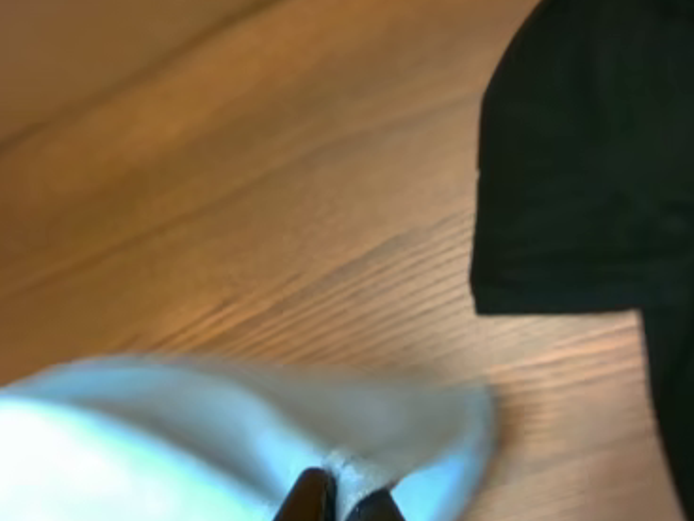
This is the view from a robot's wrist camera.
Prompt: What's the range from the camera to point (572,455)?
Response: 42.5 cm

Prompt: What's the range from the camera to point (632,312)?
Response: 42.7 cm

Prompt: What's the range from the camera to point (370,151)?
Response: 51.6 cm

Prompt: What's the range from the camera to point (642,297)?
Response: 42.2 cm

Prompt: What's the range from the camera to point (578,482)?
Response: 42.1 cm

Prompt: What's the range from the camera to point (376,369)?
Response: 48.3 cm

